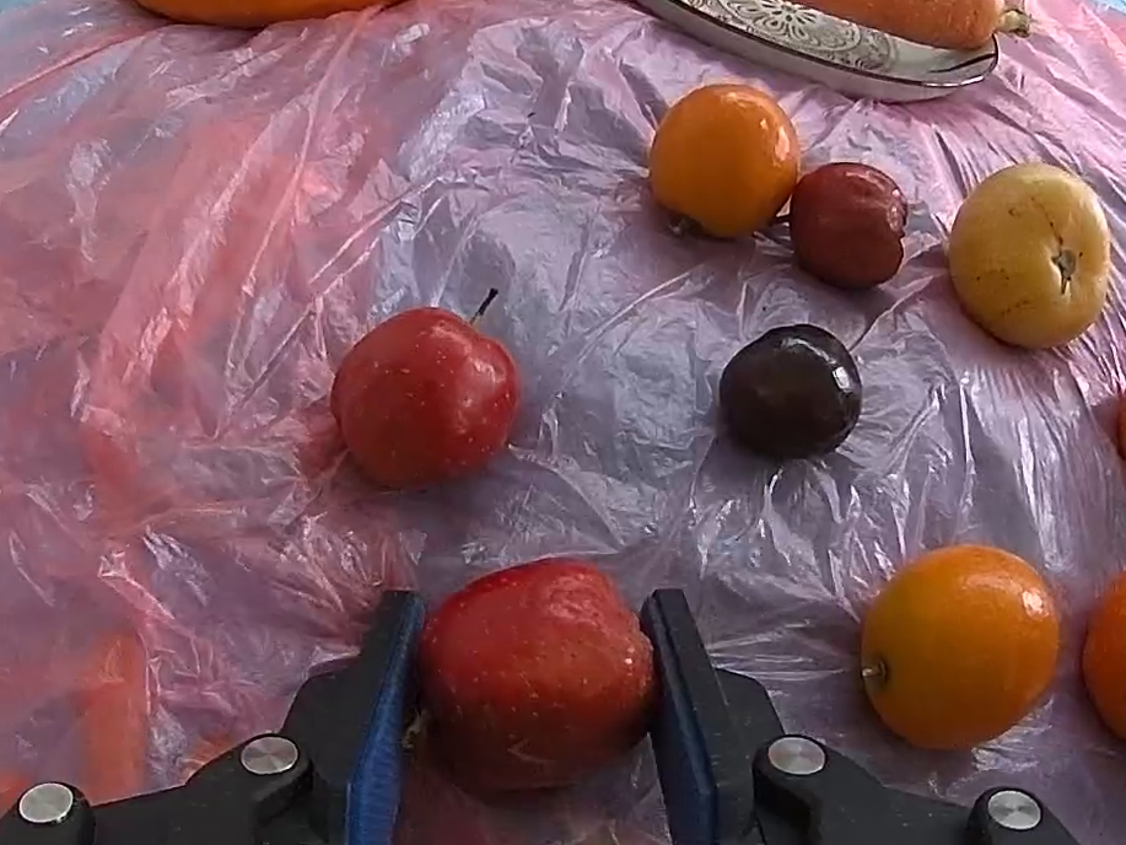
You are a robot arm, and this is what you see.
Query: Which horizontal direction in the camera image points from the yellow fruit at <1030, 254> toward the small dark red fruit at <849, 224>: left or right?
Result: left
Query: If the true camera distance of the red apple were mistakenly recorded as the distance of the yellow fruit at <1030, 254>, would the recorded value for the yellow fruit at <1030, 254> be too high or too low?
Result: too low
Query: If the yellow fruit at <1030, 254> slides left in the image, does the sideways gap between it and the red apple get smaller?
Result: yes
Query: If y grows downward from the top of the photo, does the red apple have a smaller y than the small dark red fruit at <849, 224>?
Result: no
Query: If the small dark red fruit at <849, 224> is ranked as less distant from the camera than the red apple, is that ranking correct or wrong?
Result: wrong
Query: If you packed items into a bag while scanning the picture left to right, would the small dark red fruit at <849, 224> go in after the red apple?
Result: yes
